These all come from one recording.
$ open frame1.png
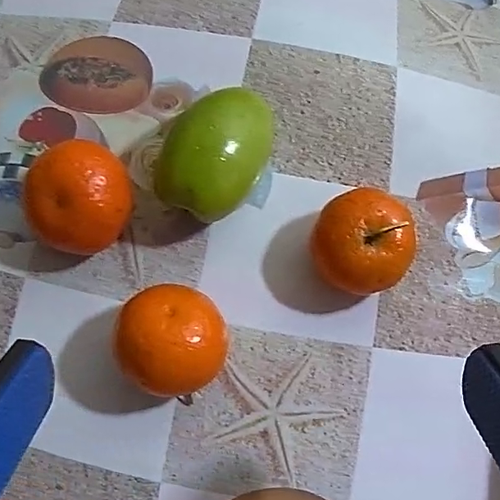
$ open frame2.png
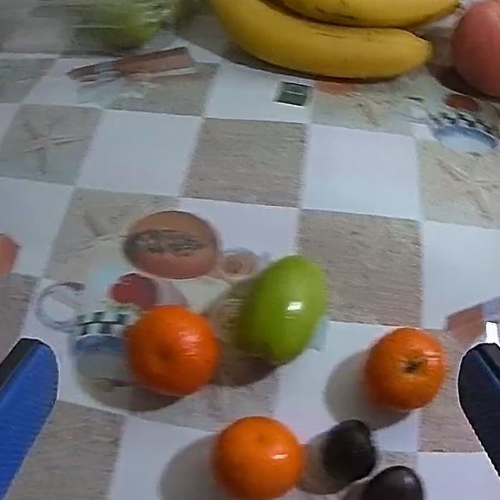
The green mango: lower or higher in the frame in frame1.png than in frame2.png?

Higher.

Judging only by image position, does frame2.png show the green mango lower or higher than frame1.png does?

Lower.

